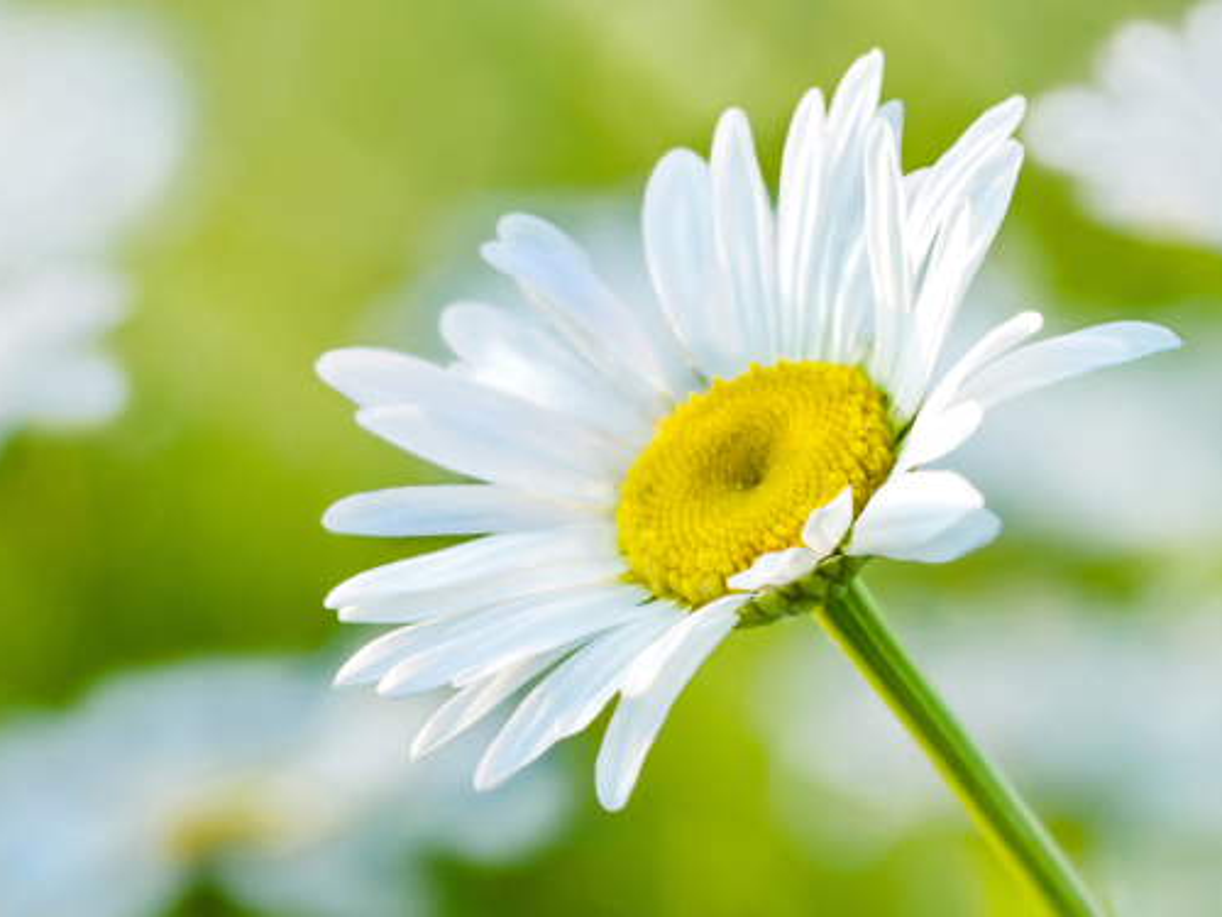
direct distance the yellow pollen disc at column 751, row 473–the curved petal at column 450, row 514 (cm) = 2
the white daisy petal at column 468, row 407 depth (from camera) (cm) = 17
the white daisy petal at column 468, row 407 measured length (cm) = 2
